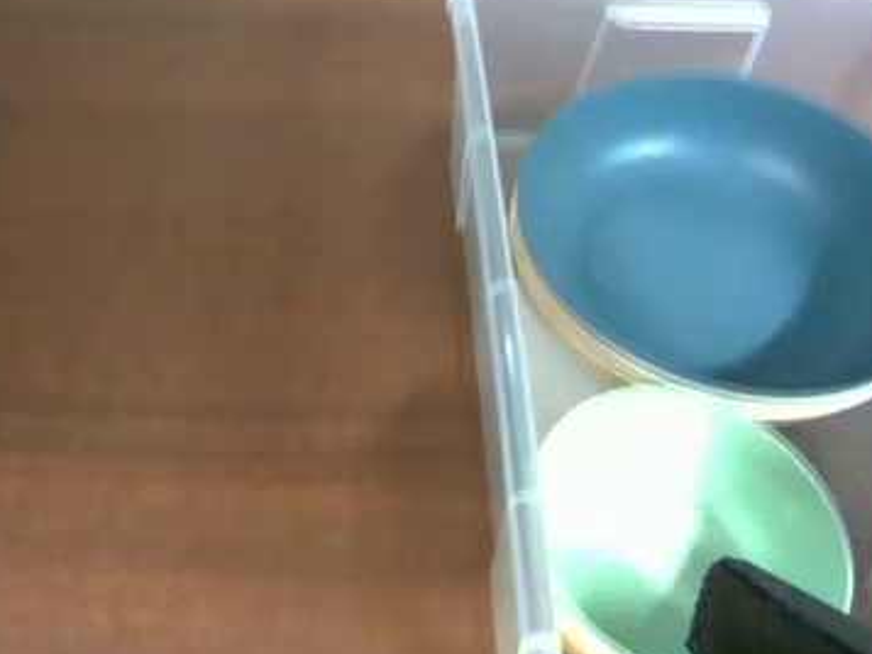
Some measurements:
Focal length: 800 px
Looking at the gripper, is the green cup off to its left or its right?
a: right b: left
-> a
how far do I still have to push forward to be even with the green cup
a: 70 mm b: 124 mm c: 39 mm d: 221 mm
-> d
